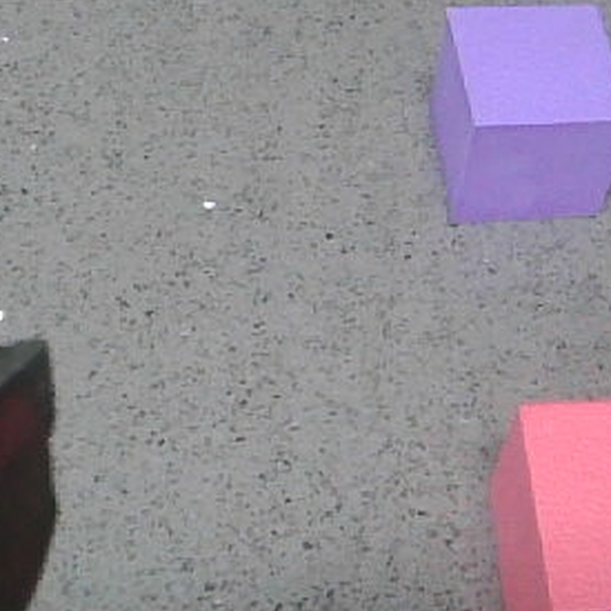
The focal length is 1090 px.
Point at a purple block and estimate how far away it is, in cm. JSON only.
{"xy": [532, 112], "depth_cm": 38.9}
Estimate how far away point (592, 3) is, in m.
0.520
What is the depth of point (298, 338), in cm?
39.0
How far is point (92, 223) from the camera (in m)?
0.413
